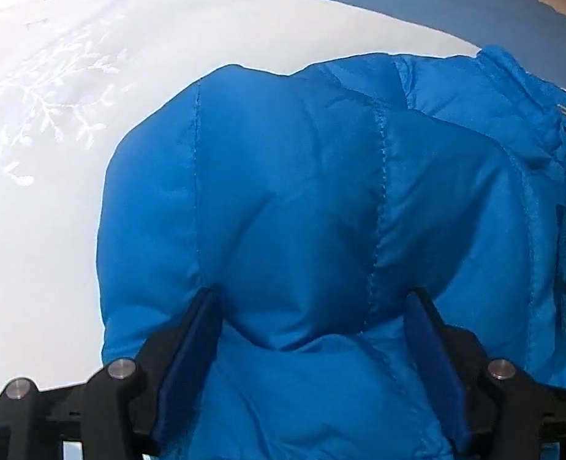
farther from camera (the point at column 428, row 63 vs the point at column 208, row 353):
point at column 428, row 63
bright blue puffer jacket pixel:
column 340, row 233
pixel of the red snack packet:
red snack packet not visible
